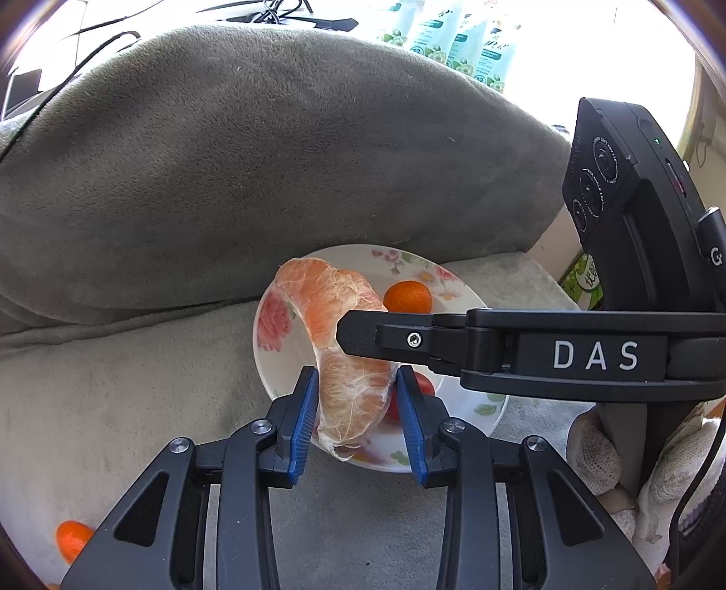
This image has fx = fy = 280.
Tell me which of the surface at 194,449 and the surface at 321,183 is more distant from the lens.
The surface at 321,183
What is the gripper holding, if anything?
A piece of peeled citrus
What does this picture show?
A black robotic gripper holds a piece of peeled citrus fruit over a floral plate on a grey, fabric-covered seat, with small round fruits nearby.
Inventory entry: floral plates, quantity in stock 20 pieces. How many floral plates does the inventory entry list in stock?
The entry lists 20 pieces in stock.
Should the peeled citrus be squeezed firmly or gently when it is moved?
Gently
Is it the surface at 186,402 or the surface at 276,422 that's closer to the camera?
The surface at 276,422
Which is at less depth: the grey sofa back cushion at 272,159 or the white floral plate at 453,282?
The grey sofa back cushion
